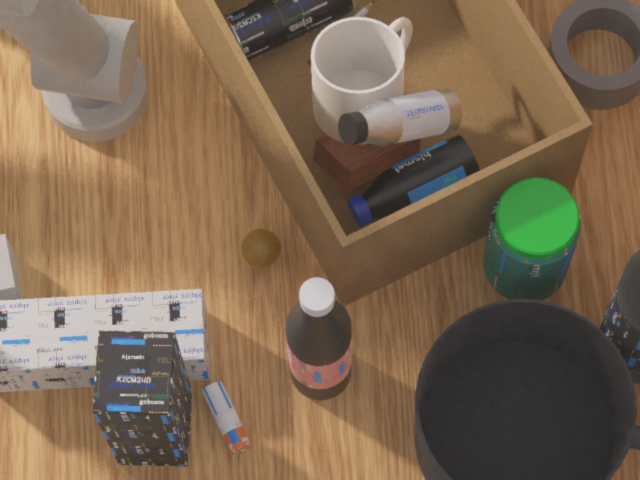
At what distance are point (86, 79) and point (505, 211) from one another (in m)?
0.423

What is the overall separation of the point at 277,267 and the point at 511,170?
27.2 centimetres

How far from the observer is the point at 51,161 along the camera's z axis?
1883 millimetres

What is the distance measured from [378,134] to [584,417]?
13.37 inches

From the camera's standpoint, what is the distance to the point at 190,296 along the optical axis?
175.5 centimetres

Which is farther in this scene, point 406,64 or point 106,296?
point 406,64

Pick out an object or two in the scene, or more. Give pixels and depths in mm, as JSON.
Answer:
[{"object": "jar", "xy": [531, 239], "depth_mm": 1699}]

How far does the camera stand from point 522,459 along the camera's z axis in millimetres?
1763

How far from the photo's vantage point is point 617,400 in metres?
1.736

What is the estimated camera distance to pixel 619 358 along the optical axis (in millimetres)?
1682

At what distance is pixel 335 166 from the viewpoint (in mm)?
1796

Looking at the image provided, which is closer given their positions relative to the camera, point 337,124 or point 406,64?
point 337,124

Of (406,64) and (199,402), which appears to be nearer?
(199,402)

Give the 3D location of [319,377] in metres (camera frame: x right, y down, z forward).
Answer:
(0.000, 0.128, 1.716)

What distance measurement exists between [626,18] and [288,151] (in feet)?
1.353

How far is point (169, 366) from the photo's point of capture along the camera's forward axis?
5.263 feet

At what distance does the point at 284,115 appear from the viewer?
189.3cm

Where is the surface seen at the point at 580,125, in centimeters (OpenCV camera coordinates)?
(24.0, -10.5, 170.2)
